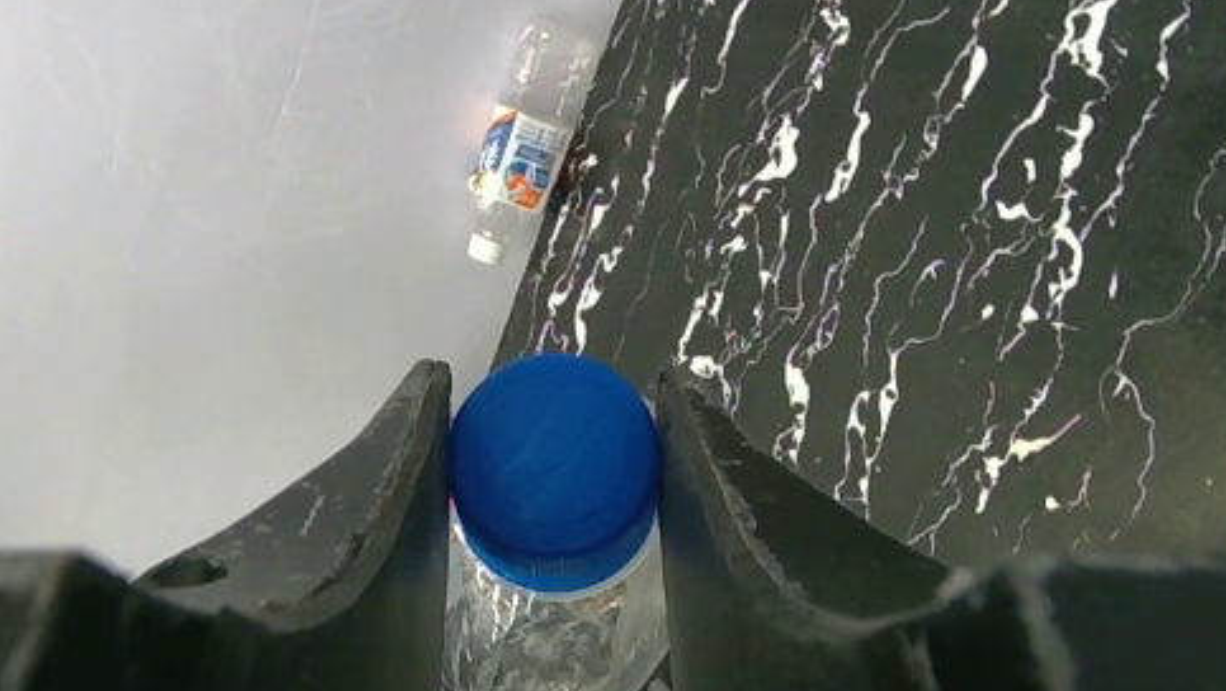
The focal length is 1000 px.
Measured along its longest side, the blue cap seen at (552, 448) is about three centimetres.
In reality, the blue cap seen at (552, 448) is two centimetres wide.
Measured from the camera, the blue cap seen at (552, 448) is thirteen centimetres away.
